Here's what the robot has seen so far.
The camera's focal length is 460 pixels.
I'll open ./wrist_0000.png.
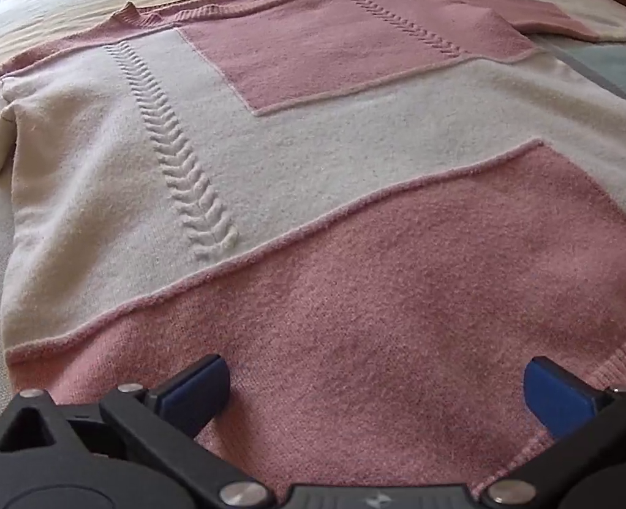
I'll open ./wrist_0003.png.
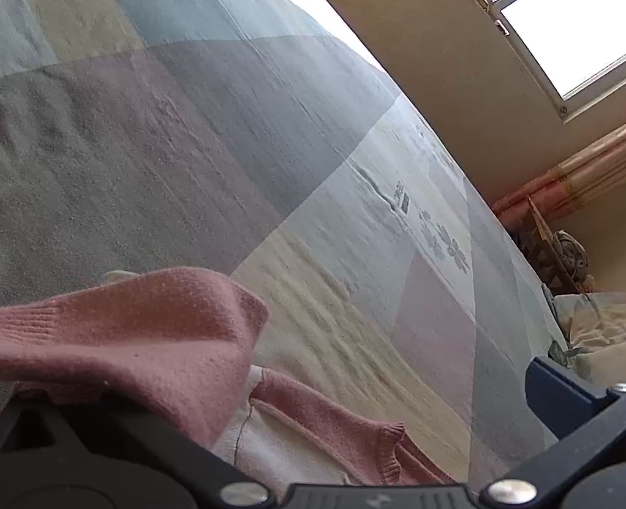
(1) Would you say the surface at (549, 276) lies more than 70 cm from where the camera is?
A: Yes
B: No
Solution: A: Yes
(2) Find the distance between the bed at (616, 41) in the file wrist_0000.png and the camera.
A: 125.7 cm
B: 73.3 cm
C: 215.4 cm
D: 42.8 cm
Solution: D: 42.8 cm
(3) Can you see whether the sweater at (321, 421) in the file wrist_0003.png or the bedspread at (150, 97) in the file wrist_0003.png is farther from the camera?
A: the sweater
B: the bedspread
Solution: B: the bedspread
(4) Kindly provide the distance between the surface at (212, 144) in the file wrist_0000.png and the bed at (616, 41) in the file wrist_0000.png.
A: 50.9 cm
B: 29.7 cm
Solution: A: 50.9 cm
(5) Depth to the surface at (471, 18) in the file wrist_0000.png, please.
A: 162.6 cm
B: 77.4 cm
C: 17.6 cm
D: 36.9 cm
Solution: D: 36.9 cm
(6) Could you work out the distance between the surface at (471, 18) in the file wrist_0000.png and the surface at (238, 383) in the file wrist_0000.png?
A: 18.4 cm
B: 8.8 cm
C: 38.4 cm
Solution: C: 38.4 cm
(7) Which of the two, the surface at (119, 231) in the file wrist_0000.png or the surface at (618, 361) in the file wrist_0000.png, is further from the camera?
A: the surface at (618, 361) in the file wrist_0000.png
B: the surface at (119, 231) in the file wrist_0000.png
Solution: B: the surface at (119, 231) in the file wrist_0000.png
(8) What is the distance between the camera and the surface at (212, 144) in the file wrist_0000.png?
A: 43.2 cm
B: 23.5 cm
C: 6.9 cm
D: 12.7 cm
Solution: B: 23.5 cm
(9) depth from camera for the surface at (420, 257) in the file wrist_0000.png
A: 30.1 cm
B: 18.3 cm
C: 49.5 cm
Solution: B: 18.3 cm
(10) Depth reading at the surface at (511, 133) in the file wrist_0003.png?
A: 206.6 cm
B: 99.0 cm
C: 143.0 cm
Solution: A: 206.6 cm
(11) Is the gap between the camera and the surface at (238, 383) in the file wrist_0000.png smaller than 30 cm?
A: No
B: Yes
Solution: B: Yes
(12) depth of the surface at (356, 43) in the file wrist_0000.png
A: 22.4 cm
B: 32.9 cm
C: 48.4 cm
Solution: B: 32.9 cm
